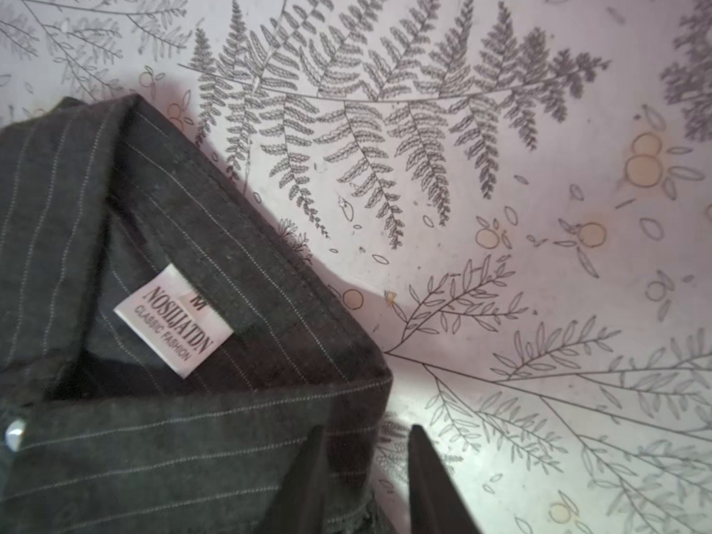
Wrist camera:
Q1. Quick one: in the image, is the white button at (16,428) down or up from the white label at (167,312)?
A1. down

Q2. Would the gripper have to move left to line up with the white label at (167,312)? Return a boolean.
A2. true

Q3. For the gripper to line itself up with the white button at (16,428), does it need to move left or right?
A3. left

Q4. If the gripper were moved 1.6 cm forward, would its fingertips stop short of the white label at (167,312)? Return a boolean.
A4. true

